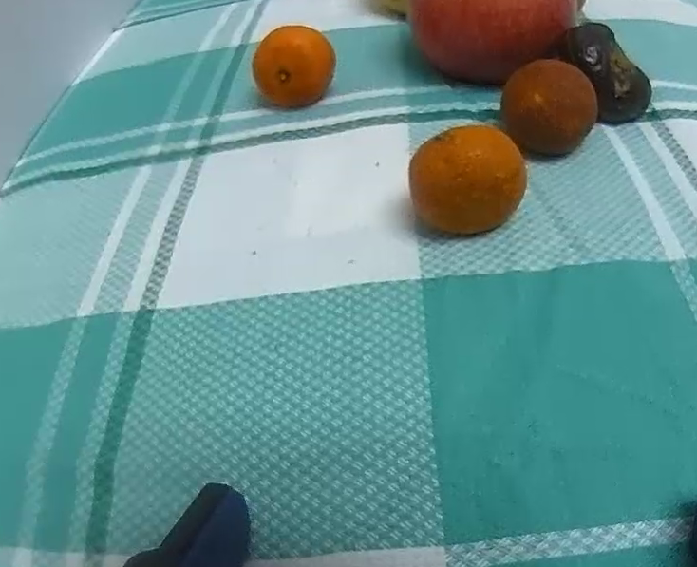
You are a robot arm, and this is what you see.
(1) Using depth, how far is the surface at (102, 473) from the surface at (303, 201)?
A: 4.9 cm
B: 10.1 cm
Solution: B
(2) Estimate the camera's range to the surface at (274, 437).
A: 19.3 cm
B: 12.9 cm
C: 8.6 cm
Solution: B
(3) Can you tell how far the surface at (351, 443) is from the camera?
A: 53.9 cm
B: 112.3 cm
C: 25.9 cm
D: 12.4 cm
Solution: D
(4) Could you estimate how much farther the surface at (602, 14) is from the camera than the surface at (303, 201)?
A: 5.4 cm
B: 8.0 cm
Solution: B
